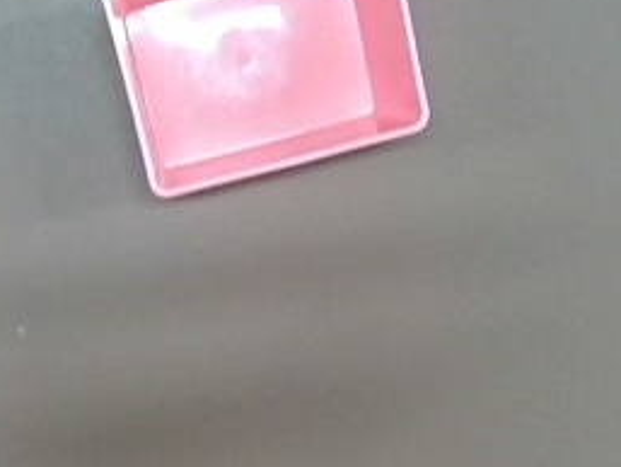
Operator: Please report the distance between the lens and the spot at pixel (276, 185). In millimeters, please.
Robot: 559 mm
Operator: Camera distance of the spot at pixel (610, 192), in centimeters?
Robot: 59.6 cm
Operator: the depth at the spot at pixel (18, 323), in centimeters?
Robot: 53.8 cm
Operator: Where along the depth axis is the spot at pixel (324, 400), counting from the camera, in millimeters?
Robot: 579 mm
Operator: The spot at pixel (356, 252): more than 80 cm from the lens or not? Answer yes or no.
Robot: no
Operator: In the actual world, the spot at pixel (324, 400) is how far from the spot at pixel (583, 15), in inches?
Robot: 10.3 in
